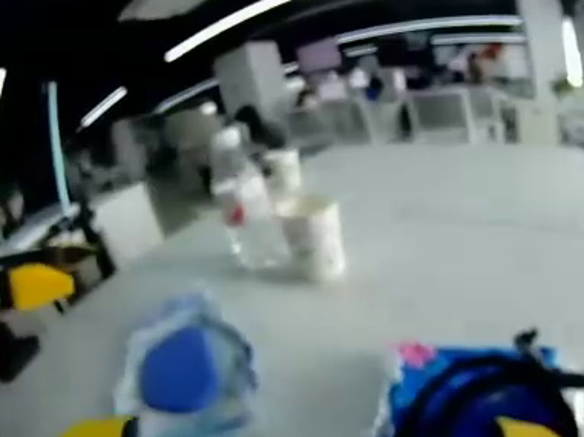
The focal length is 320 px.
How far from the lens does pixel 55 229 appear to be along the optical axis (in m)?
0.454

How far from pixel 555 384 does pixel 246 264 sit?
35.8 centimetres

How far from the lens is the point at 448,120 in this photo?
6.607 feet

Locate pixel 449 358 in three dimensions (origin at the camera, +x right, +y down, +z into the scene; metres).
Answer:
(0.111, 0.094, 0.193)

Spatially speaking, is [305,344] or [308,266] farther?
[308,266]

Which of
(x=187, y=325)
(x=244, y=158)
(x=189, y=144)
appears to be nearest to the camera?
(x=187, y=325)

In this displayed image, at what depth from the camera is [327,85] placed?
3198 mm

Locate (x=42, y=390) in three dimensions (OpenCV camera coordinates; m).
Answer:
(-0.311, 0.186, 0.268)

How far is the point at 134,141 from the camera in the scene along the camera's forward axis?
5294 mm

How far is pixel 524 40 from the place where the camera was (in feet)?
11.941

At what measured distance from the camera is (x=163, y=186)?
4.998 meters

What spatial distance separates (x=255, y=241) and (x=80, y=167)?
18.909 feet

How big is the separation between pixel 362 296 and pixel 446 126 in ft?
7.036

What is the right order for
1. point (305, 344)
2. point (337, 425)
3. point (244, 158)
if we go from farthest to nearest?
point (244, 158) → point (305, 344) → point (337, 425)

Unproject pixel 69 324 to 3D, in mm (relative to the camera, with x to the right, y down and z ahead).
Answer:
(-355, 147, 409)

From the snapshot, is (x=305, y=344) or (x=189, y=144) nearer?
(x=305, y=344)

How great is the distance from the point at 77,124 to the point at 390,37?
16.177 feet

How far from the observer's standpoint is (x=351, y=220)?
1.592 ft

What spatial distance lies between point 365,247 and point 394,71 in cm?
318.2

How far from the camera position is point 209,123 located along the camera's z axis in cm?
550.6

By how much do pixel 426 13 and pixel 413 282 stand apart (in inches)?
229.33

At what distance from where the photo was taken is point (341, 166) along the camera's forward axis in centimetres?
84.2

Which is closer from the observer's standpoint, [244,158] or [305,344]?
[305,344]
